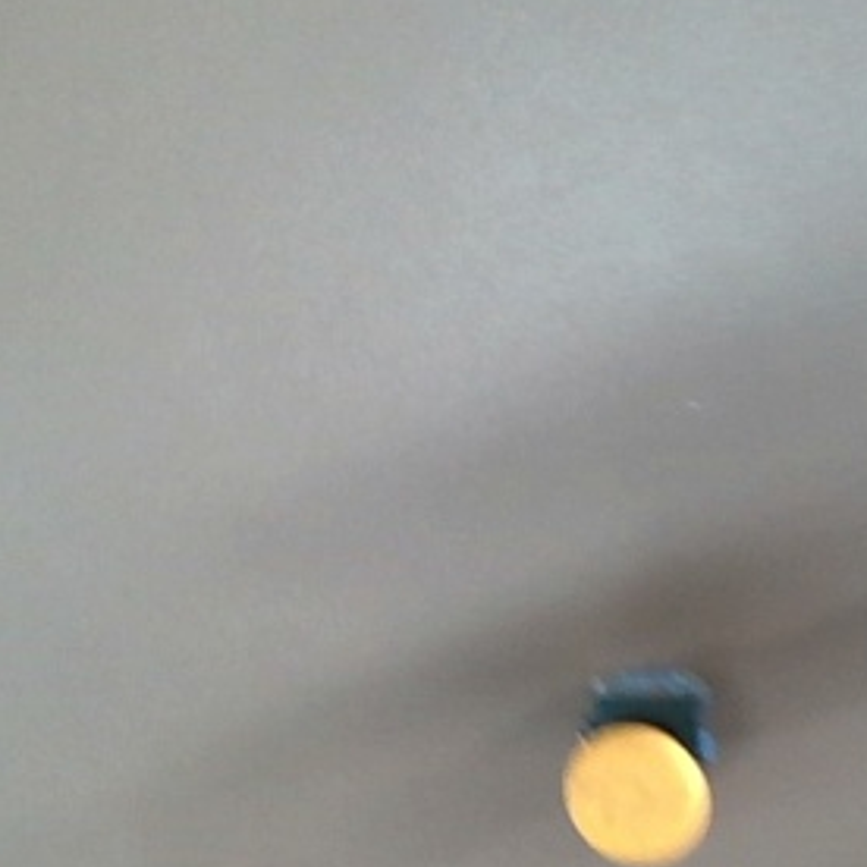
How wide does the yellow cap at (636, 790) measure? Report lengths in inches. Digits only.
1.5
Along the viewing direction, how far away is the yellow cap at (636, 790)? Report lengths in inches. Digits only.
13.2
